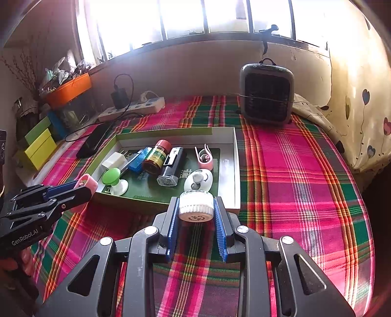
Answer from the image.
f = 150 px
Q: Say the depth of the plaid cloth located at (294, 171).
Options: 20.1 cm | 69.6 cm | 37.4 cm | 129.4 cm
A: 20.1 cm
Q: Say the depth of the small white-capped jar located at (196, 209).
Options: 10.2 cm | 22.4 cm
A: 10.2 cm
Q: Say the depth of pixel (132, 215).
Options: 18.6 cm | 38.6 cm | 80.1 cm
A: 18.6 cm
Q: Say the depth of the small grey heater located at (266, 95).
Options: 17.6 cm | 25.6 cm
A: 25.6 cm
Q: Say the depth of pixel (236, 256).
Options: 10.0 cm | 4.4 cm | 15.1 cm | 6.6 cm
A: 6.6 cm
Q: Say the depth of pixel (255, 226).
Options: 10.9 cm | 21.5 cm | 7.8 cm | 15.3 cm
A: 15.3 cm
